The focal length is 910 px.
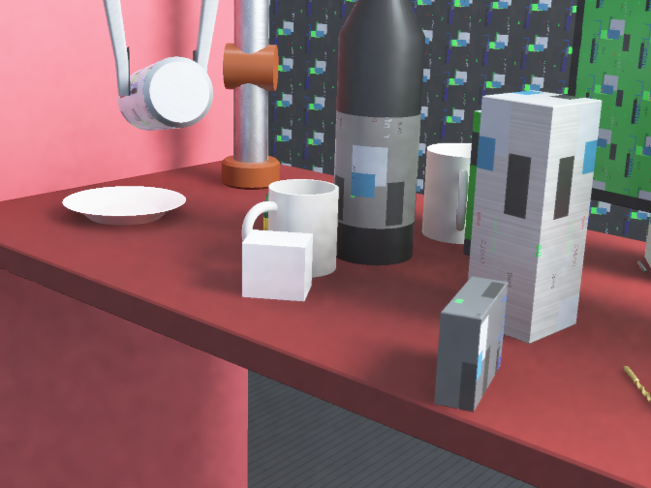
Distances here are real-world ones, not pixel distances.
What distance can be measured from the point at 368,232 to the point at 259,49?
0.393 metres

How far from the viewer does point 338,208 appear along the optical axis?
95.6cm

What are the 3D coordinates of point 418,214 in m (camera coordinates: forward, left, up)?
(1.155, -0.117, 0.038)

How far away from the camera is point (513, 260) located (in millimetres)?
756

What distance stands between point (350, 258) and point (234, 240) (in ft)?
0.474

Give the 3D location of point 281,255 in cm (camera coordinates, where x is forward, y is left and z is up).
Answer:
(83.3, 4.0, -1.0)

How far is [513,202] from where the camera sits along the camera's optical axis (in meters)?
0.745

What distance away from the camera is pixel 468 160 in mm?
1006

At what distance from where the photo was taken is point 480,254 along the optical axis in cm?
78.1

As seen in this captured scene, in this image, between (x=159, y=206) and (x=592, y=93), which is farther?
(x=159, y=206)

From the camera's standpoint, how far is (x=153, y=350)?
4.626 feet

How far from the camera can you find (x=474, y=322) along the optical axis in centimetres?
62.1

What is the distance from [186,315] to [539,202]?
318mm

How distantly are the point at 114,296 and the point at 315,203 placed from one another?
210 millimetres

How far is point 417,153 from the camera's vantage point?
94.4 centimetres

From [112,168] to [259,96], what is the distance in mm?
232

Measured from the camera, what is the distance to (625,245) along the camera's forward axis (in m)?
1.049

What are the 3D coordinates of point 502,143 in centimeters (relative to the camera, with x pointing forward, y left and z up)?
(74.3, -14.5, 8.2)

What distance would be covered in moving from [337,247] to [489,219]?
239 mm
